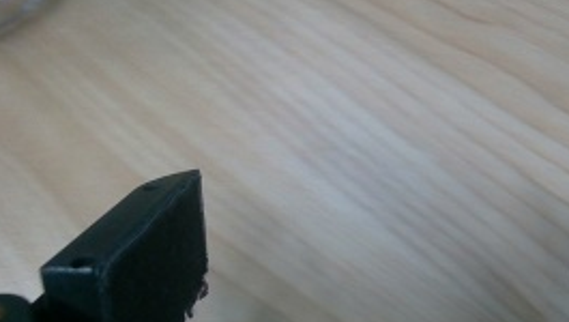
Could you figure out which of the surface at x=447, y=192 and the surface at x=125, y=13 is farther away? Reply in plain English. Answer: For the surface at x=447, y=192 versus the surface at x=125, y=13, the deeper object is the surface at x=125, y=13.
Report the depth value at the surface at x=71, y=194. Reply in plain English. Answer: The depth at the surface at x=71, y=194 is 0.145 m.
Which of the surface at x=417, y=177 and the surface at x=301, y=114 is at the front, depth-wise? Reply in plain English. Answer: Of the surface at x=417, y=177 and the surface at x=301, y=114, nearest the camera position is the surface at x=417, y=177.
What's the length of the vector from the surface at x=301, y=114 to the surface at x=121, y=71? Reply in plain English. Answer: In the real scene, the surface at x=301, y=114 and the surface at x=121, y=71 are separated by 0.066 m, point to point.
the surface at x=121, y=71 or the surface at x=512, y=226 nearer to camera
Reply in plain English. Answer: Comparing the surface at x=121, y=71 with the surface at x=512, y=226, the nearer to the camera is the surface at x=512, y=226.
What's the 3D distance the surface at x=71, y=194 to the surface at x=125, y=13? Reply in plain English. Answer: Measured point to point, the surface at x=71, y=194 and the surface at x=125, y=13 are 0.078 m apart.
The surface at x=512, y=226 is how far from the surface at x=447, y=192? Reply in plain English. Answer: Straight-line distance, the surface at x=447, y=192 to the surface at x=512, y=226: 0.020 m.
